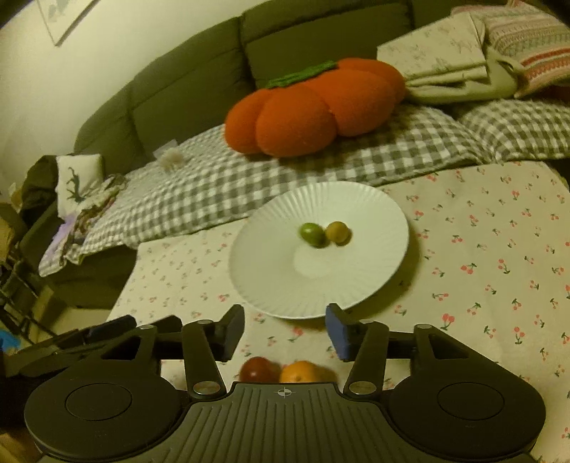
1. What's the grasp width for the yellow-green fruit at (337, 232)? A rough figure will do. Tell me briefly.
The yellow-green fruit at (337, 232) measures 29mm across.
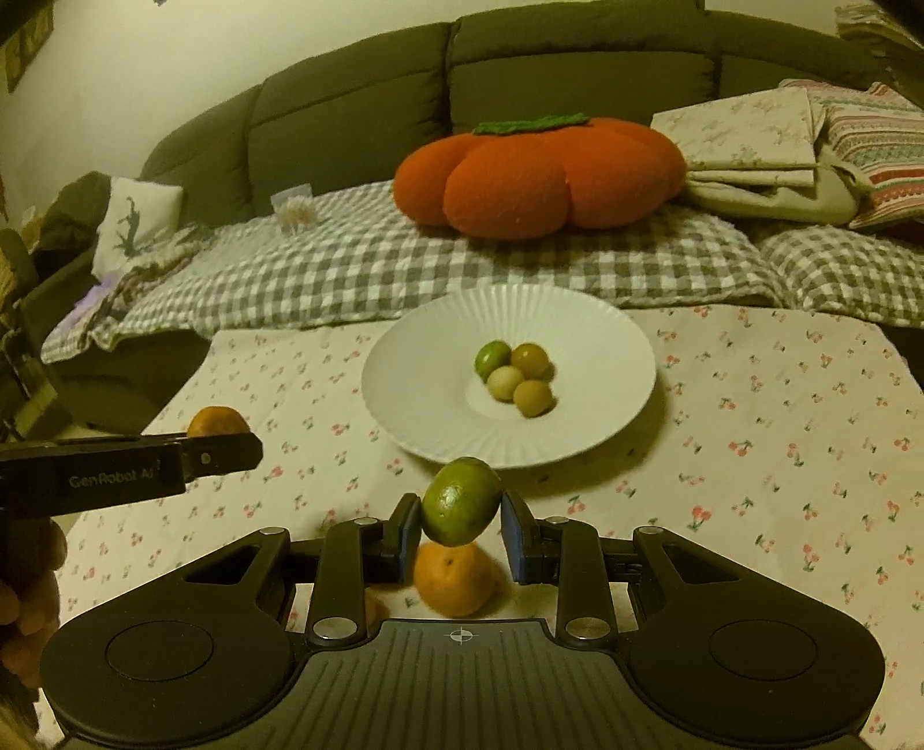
2. What's the grasp width for the green fruit at (463, 493)? A rough figure will do. Tell me briefly.
The green fruit at (463, 493) measures 22mm across.
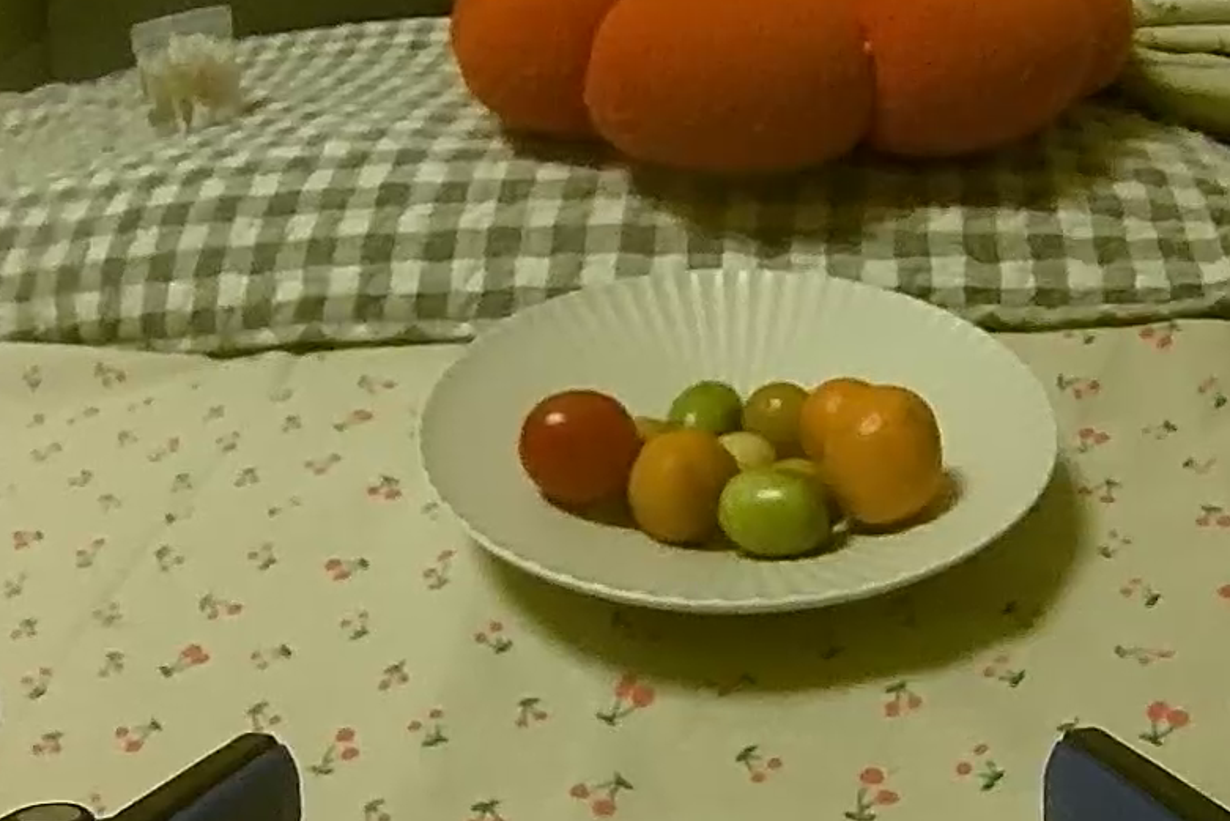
3. What's the grasp width for the orange fruit at (878, 448)? A rough figure will do. Tell me briefly.
The orange fruit at (878, 448) measures 37mm across.
